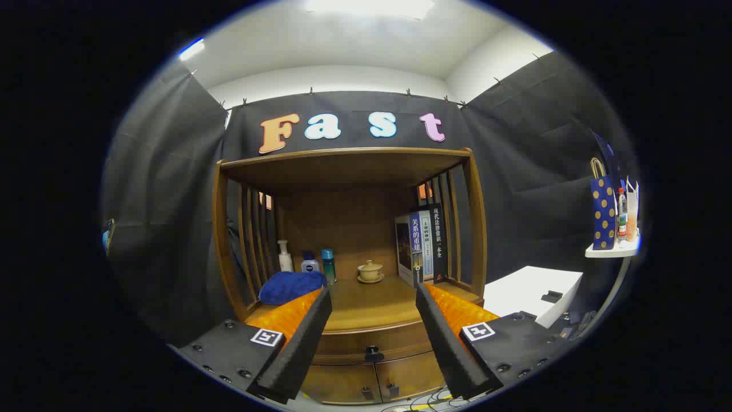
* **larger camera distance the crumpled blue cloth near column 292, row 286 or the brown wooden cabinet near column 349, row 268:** the brown wooden cabinet
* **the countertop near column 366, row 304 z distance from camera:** 16.5 inches
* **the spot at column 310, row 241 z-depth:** 25.3 inches
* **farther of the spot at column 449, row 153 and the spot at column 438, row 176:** the spot at column 438, row 176
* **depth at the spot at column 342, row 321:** 13.0 inches
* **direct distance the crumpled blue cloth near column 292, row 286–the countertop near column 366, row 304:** 7.7 inches
